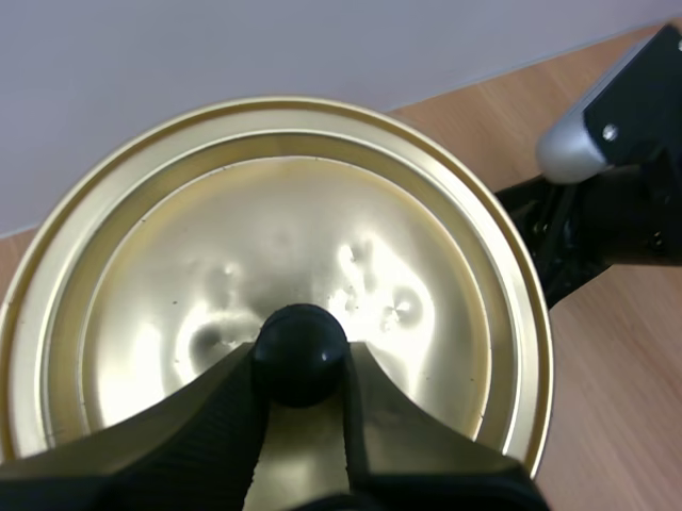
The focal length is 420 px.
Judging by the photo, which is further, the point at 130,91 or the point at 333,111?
the point at 130,91

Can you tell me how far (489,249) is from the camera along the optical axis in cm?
13.9

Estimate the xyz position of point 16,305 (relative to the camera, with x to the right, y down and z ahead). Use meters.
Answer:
(-0.094, 0.014, 0.116)

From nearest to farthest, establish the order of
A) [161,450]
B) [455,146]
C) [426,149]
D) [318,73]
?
[161,450] < [426,149] < [318,73] < [455,146]

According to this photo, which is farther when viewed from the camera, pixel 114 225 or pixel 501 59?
pixel 501 59

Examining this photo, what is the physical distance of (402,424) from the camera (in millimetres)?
71

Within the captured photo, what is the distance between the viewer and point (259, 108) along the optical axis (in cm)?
13.7

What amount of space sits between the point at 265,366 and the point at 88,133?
0.655 ft

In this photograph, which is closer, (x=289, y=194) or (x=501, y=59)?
(x=289, y=194)

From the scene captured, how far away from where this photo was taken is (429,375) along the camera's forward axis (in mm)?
139

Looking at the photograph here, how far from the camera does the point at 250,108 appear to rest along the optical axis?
0.14m

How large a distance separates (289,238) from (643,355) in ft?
1.01

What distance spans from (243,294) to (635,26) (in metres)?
0.53

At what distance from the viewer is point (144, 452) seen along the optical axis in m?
0.06

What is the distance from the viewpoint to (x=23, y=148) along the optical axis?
8.64 inches

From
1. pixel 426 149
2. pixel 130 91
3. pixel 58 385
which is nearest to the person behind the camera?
pixel 58 385

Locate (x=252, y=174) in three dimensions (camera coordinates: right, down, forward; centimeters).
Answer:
(-3.3, -2.8, 14.2)

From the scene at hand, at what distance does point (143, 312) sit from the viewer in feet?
0.42

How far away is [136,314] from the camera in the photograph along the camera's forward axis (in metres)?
0.13

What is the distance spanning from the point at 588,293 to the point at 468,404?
238mm

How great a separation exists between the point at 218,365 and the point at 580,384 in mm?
285

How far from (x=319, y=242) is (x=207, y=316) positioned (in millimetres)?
44

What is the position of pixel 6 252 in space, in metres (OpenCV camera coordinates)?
(-0.228, -0.001, 0.274)
